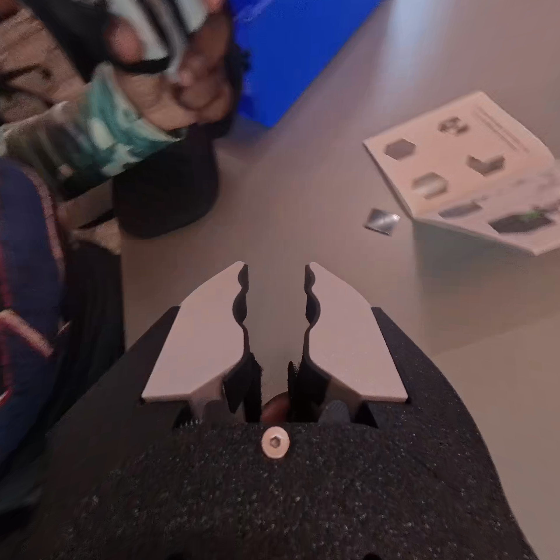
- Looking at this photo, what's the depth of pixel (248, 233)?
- Roughly 241mm.
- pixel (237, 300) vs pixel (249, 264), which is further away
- Pixel (249, 264), I'd say.
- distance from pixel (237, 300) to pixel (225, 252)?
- 152mm
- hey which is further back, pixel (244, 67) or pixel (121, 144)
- Pixel (121, 144), I'd say.
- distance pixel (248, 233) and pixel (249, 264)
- Approximately 35mm.
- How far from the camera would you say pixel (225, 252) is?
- It's 240mm away.
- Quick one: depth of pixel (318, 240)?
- About 222mm.
